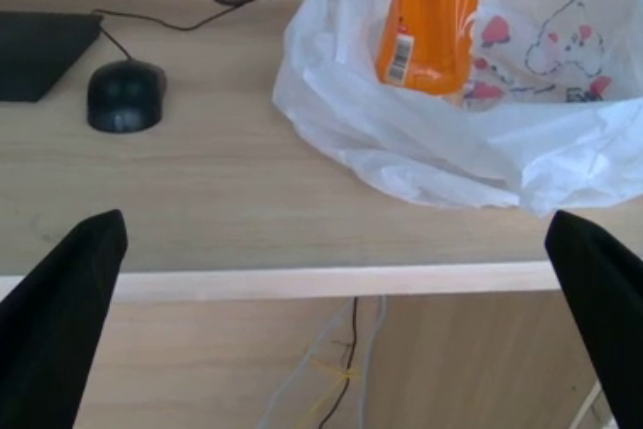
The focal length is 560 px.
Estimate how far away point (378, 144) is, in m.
0.323
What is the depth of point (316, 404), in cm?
105.7
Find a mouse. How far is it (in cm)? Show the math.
Pixel: (125, 90)
Endpoints: (88, 96), (164, 96)
Size in pixels = 164 − 88 = 76 px
Actual size ≈ 5.1 cm
Depth = focal length × actual size ÷ size in pixels = 560 × 5.1 ÷ 76 = 37.6 cm
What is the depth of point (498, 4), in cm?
48.4
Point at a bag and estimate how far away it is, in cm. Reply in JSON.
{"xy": [579, 127], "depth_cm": 22.3}
